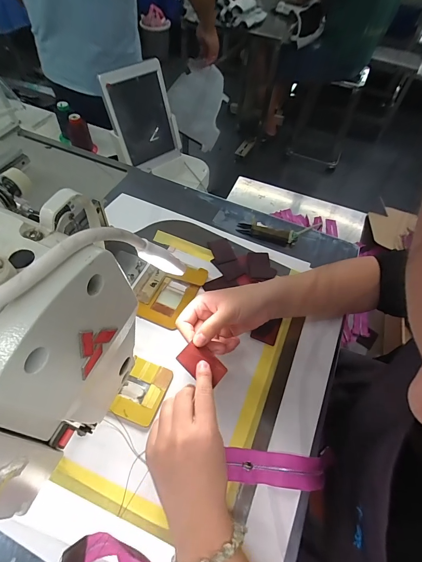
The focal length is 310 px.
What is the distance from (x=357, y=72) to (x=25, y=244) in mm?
1906

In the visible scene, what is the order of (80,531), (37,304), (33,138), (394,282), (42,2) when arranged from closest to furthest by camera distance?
(37,304), (80,531), (394,282), (33,138), (42,2)

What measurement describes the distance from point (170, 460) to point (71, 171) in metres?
0.589

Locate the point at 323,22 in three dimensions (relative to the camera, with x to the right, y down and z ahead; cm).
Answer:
(47.7, -109.9, 131.2)

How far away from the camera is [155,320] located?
0.435m

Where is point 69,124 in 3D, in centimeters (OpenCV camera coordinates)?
(-37.3, -41.1, 81.4)

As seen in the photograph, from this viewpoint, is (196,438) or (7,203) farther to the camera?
(196,438)

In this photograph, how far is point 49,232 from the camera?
7.26 inches

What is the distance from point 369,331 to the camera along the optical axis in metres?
0.737

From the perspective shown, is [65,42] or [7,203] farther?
[65,42]

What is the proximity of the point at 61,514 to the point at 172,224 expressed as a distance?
41.6 centimetres

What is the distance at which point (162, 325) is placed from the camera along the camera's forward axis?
0.433 m

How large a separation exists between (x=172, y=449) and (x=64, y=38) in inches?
49.11

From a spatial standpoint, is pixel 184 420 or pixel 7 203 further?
pixel 184 420

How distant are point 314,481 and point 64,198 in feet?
1.209

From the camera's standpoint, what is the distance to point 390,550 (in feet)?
0.774

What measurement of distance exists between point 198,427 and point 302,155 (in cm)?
212.0

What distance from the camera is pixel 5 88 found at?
0.856 meters

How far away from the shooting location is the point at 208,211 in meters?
0.566

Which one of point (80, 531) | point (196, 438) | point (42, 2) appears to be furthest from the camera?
point (42, 2)

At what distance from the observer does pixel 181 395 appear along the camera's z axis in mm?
292

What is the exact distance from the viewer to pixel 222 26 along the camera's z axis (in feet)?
4.713

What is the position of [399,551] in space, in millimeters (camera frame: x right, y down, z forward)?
(142, 203, 232)
